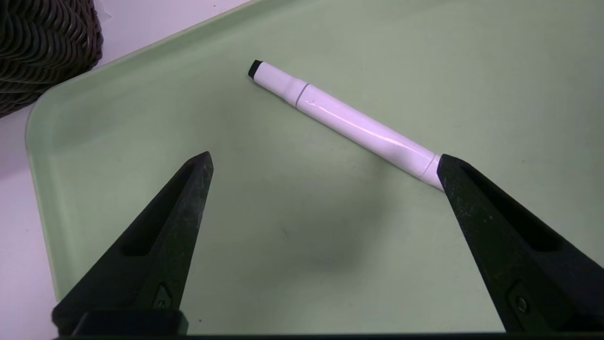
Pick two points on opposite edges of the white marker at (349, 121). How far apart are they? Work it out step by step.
True size ≈ 1.5 cm
Edge pixels: (343, 134), (356, 110)
Size in pixels = sqrt((356 - 343)^2 + (134 - 110)^2) = 27 px
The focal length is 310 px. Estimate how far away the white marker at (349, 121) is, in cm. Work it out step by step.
Depth = focal length * true size / size in pixels = 310 * 1.5 / 27 = 17.2 cm
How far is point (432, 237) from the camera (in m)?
0.17
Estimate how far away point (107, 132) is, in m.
0.21
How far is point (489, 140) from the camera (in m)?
0.17
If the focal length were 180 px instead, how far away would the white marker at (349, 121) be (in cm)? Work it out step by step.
Depth = focal length * true size / size in pixels = 180 * 1.5 / 27 = 10.0 cm
